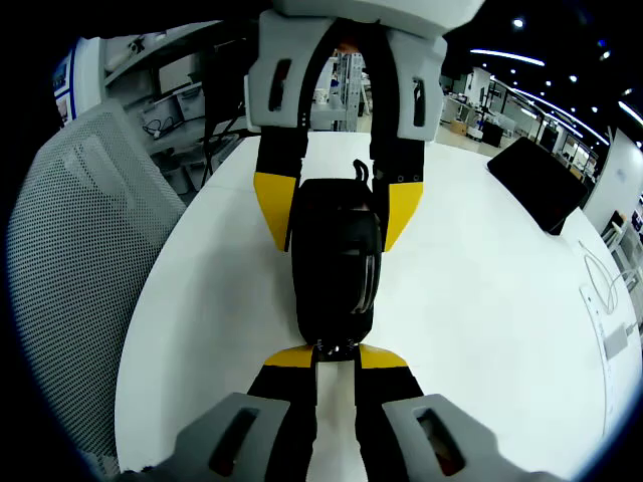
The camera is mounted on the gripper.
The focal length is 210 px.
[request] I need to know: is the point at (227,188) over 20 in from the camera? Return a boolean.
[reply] False
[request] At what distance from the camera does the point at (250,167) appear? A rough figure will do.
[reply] About 0.31 m from the camera.
